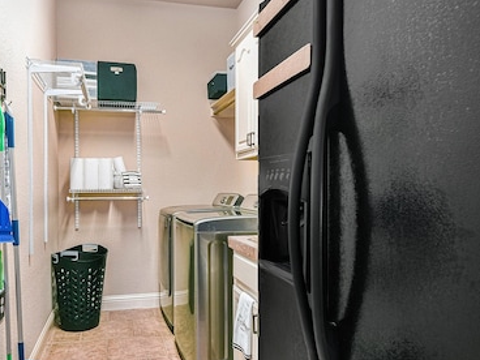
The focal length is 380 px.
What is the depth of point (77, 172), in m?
3.271
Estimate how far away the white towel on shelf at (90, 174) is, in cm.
328.7
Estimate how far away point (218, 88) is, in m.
3.382
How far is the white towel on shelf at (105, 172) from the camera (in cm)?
331.1
